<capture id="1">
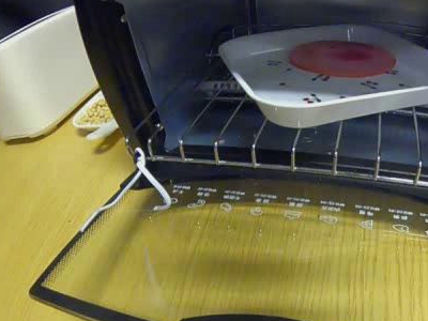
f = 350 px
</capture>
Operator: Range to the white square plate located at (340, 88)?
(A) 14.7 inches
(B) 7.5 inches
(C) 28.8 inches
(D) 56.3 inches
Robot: B
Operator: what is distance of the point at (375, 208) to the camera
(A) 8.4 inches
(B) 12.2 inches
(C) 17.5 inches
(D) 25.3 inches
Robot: A
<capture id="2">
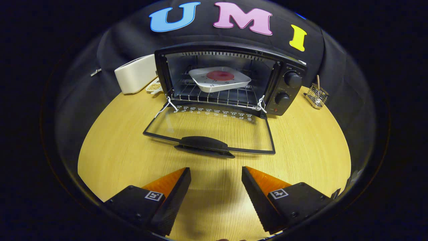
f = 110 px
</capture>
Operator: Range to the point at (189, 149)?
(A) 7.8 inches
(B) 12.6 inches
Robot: A
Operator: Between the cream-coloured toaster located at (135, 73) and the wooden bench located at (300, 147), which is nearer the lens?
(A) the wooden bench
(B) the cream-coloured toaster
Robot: A
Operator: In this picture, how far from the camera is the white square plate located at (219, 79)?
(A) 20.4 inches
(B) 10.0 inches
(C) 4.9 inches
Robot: B
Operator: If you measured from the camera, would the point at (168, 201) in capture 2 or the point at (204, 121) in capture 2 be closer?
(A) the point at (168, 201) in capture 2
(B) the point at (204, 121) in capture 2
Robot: A
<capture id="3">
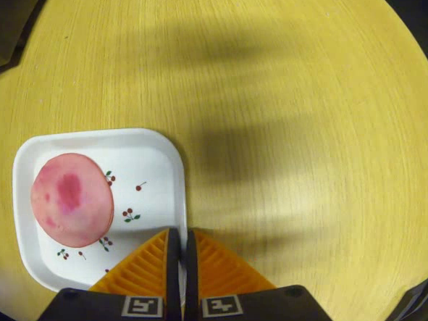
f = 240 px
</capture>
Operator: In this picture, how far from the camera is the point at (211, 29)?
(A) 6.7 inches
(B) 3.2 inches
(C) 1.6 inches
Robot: A
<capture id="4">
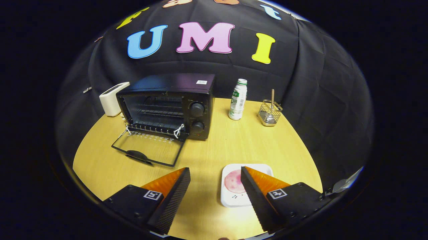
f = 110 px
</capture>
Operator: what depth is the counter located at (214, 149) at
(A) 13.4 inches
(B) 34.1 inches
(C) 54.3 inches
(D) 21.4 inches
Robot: A
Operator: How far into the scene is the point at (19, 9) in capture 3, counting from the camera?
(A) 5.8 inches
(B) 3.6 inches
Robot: A
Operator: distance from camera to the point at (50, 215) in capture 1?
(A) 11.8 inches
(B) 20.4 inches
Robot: A
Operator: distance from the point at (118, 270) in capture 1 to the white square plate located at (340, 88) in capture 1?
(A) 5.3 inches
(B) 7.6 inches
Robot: B
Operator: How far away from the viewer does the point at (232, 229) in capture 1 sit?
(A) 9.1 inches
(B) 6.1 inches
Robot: A
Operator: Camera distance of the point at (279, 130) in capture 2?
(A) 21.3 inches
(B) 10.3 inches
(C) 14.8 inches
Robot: B
